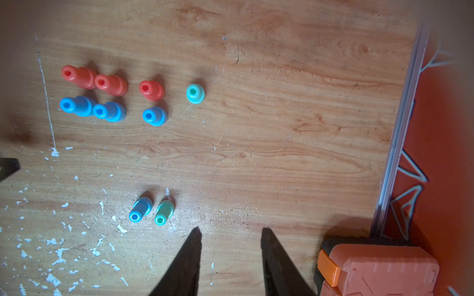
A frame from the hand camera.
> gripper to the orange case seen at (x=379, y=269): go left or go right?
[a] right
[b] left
[a] right
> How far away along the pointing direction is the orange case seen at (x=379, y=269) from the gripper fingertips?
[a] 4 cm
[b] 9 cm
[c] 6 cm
[b] 9 cm
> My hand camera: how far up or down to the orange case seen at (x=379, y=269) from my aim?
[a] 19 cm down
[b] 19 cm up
[a] 19 cm down
